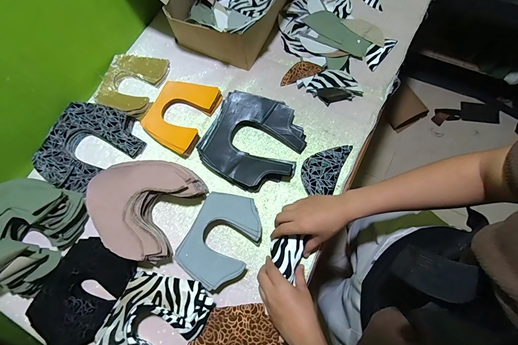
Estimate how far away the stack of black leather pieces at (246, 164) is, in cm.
56.1
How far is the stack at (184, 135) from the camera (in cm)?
59.7
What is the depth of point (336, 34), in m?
0.644
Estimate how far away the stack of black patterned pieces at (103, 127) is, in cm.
58.2
